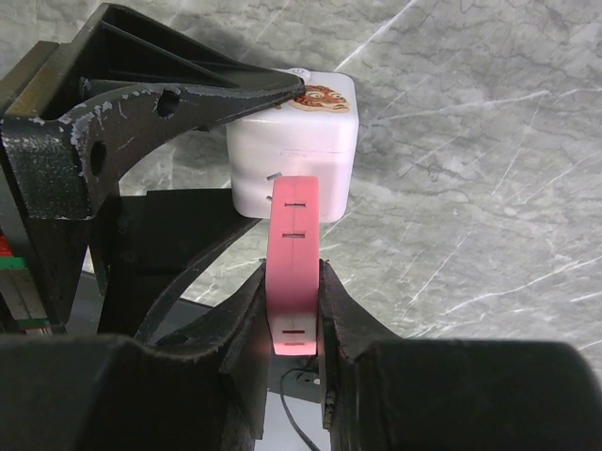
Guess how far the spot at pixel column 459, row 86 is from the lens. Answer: 0.194 m
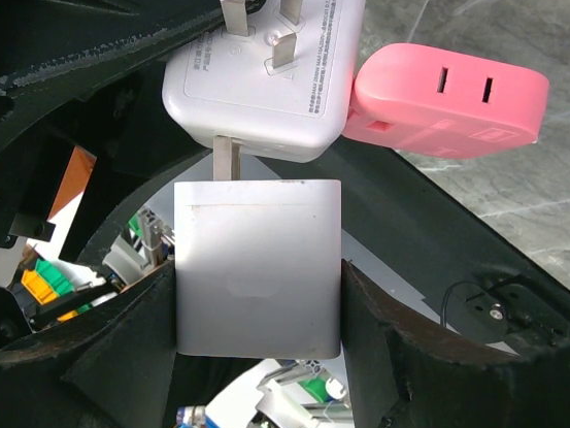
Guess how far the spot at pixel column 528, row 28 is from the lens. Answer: 0.200 m
